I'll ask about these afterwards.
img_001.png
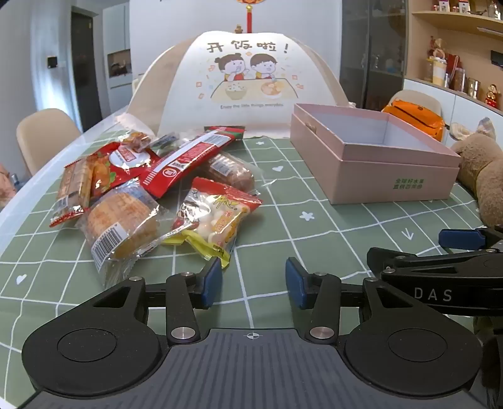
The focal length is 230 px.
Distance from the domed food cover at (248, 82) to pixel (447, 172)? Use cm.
37.7 centimetres.
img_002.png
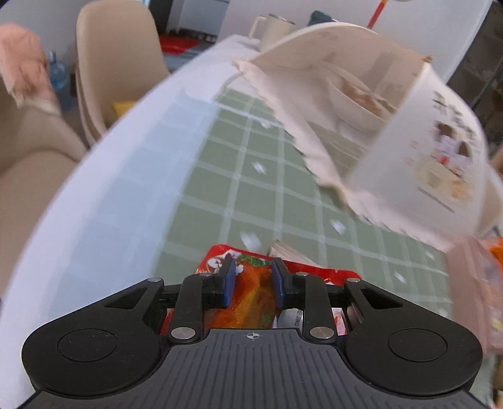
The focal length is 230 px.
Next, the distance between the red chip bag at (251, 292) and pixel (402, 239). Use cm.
27.0 centimetres.
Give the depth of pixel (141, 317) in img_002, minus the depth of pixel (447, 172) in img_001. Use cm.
-16.1 centimetres.
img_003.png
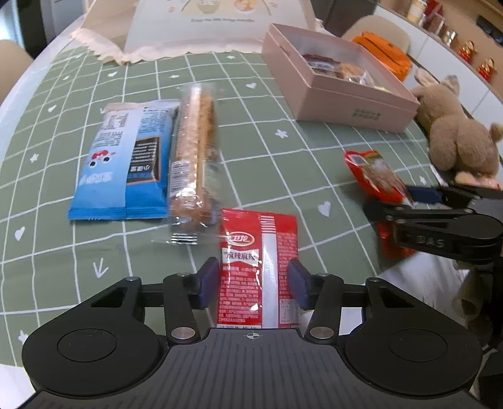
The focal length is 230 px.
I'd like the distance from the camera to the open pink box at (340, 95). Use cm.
23.9 centimetres.
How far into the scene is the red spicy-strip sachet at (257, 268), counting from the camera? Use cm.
16.3 centimetres.
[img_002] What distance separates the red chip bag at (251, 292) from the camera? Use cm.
12.6 centimetres.
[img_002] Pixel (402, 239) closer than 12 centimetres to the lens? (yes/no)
No.
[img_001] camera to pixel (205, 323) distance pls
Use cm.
13.1 centimetres.
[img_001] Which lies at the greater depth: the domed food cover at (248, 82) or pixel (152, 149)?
The domed food cover at (248, 82).
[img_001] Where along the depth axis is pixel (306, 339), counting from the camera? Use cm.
6.0 centimetres.
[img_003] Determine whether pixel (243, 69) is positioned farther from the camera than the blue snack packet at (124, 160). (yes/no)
Yes.
